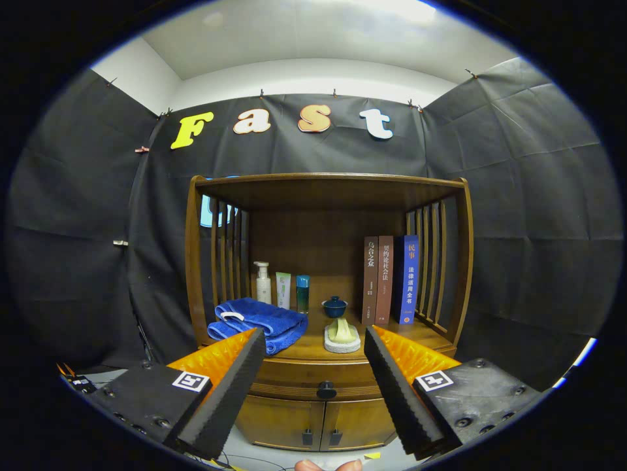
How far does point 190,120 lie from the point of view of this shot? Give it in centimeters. 107.7 centimeters from the camera.
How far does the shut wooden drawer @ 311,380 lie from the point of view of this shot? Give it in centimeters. 32.4 centimeters from the camera.
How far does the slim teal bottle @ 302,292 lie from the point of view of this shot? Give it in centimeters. 59.1 centimeters from the camera.
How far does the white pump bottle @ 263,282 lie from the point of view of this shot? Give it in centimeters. 59.2 centimeters from the camera.
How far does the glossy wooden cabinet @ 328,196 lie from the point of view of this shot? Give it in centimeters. 50.0 centimeters from the camera.
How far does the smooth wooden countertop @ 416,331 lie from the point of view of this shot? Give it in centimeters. 43.1 centimeters from the camera.
